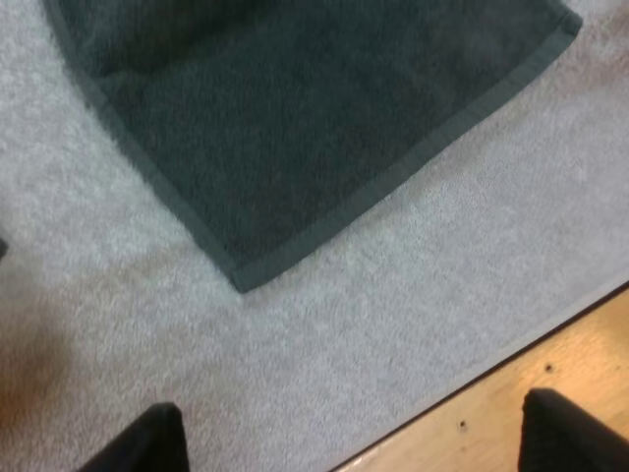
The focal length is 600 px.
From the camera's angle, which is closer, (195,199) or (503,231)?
(195,199)

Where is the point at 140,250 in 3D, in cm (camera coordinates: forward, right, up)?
(31.7, -9.9, -0.2)

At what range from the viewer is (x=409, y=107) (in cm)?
36.2

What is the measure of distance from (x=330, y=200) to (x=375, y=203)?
0.028 meters

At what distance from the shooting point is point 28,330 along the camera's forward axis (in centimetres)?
30.0

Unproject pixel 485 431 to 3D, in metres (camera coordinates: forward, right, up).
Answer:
(0.353, 0.093, -0.108)

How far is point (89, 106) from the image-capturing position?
0.319m

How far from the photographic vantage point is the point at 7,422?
0.965 ft

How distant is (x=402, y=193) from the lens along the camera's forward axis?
0.357 metres

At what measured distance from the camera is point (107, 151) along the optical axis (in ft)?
1.044

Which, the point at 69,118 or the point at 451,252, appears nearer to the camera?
the point at 69,118

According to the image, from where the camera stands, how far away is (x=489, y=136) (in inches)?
14.75

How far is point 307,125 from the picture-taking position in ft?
1.137

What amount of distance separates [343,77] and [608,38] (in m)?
0.189

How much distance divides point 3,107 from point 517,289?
0.305 m

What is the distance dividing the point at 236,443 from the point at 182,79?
0.657 ft

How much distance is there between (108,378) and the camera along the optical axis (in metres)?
0.308

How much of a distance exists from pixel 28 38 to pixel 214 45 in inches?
3.77

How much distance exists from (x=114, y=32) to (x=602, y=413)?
1.191 feet

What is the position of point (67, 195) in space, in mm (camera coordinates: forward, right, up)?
(311, -134, 27)

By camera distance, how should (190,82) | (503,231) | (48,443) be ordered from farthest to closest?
(503,231), (190,82), (48,443)

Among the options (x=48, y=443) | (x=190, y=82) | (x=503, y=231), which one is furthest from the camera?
(x=503, y=231)

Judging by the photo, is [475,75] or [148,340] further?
[475,75]
